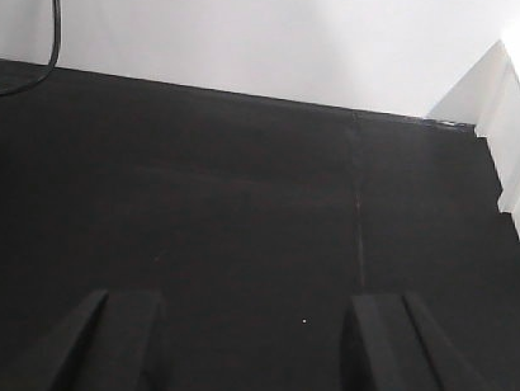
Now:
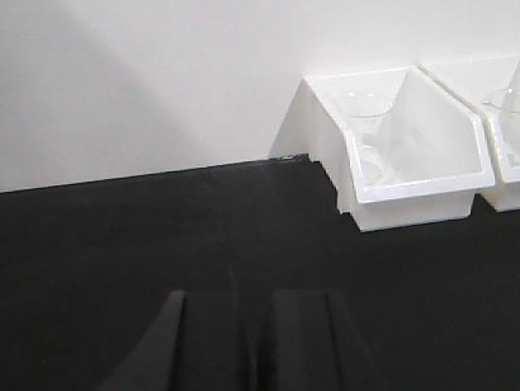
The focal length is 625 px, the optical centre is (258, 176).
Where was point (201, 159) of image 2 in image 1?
[352, 99]
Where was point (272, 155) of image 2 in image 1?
[431, 116]
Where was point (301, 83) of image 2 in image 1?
[496, 44]
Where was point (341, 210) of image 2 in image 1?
[502, 208]
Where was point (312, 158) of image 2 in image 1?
[479, 132]
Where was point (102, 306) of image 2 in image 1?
[217, 241]
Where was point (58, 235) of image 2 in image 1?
[188, 145]
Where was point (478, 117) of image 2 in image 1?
out of view
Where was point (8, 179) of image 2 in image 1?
[149, 67]
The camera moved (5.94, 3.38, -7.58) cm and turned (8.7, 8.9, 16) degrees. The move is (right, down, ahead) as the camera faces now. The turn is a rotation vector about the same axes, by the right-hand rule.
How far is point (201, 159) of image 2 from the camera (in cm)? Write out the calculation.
Match in image 1: (352, 99)
Lens distortion: small
Without the rotation = (352, 99) rotated by (-8.7, -8.9, -16) degrees = (244, 184)
Parallax in x = 244 - 201 = 43 px
Pixels from centre = 244 - 258 = -14 px
Depth = (focal length * move right - pixels from centre * move ahead) / parallax = (625 * 5.94 - (-14) * (-7.58)) / 43 = (3712.5 - 106.12) / 43 = 3606.38 / 43 = 83.9 cm
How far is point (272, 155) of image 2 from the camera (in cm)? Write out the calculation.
Match in image 1: (431, 116)
Lens distortion: small
Without the rotation = (431, 116) rotated by (-8.7, -8.9, -16) degrees = (321, 180)
Parallax in x = 321 - 272 = 49 px
Pixels from centre = 321 - 258 = 63 px
Depth = (focal length * move right - pixels from centre * move ahead) / parallax = (625 * 5.94 - 63 * (-7.58)) / 49 = (3712.5 - (-477.54)) / 49 = 4190.04 / 49 = 85.5 cm
